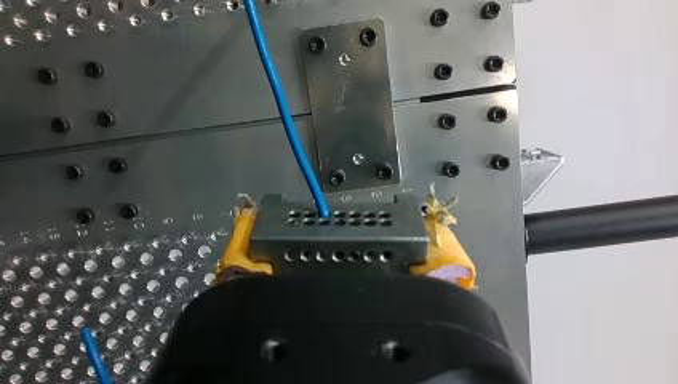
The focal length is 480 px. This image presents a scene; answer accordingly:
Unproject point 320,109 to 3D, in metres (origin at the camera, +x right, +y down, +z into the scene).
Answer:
(-0.013, -0.059, 0.298)

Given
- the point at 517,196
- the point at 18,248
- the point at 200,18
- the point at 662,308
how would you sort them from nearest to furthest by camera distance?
the point at 200,18 < the point at 517,196 < the point at 18,248 < the point at 662,308

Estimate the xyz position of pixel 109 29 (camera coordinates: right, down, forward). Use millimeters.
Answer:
(-141, -107, 294)

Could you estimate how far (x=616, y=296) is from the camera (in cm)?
36.2

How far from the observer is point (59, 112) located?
12.12 inches

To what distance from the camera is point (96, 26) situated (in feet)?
0.965

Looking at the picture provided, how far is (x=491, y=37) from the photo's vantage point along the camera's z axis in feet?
0.948

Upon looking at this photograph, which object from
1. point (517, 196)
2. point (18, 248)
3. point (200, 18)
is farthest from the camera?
point (18, 248)

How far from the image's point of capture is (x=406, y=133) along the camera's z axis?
0.304m

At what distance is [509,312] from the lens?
1.090 ft

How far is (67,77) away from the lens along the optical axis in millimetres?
302

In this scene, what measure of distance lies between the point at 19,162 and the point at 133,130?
8.1 cm

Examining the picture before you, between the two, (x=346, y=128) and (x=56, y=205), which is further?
(x=56, y=205)

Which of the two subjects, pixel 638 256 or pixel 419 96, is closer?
pixel 419 96

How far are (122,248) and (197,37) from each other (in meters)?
0.150

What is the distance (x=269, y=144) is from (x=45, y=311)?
0.664 ft

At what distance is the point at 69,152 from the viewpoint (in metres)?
0.314

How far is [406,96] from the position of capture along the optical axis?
11.76 inches

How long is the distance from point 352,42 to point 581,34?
0.533ft

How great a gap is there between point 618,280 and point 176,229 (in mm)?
320

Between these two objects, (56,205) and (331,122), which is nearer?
(331,122)

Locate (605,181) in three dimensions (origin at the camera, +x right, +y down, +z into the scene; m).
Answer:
(0.193, -0.017, 0.353)
